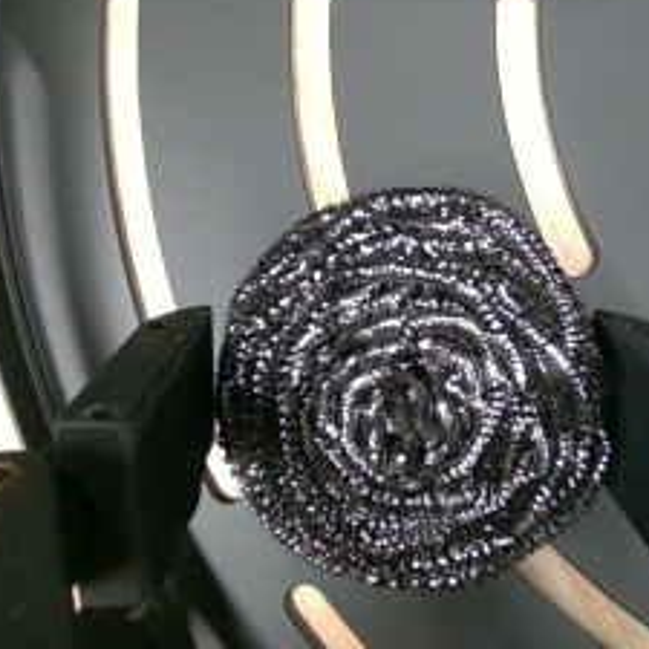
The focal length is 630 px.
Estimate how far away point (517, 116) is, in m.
0.12
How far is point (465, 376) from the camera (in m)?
0.07
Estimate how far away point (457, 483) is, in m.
0.07
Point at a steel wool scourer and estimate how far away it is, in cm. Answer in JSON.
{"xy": [411, 387], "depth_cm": 7.1}
